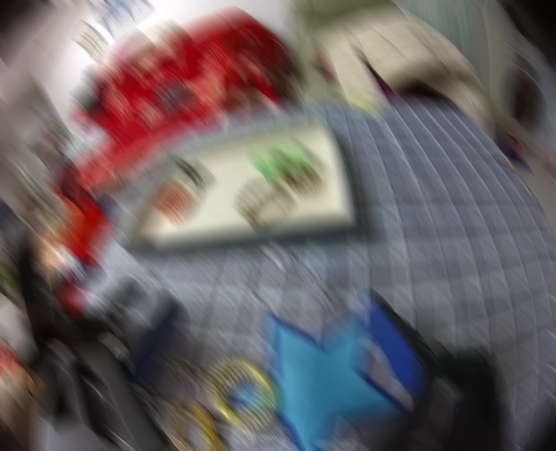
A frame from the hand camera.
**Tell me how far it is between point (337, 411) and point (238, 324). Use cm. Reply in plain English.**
About 11.4 cm.

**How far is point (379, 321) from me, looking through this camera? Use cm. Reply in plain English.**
That's 8.6 cm.

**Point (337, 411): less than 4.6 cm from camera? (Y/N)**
N

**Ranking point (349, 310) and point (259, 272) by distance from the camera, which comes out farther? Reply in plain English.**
Farther: point (259, 272)

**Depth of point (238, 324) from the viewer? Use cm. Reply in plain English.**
Point (238, 324) sits about 17.7 cm away.

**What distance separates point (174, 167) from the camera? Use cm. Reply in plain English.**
It's about 37.7 cm away.

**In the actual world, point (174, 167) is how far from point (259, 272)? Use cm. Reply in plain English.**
Looks like 29.5 cm.

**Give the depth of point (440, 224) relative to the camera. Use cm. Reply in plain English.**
Maybe 18.3 cm.

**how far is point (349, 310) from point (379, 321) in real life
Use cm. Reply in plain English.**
Around 8.0 cm, point to point.

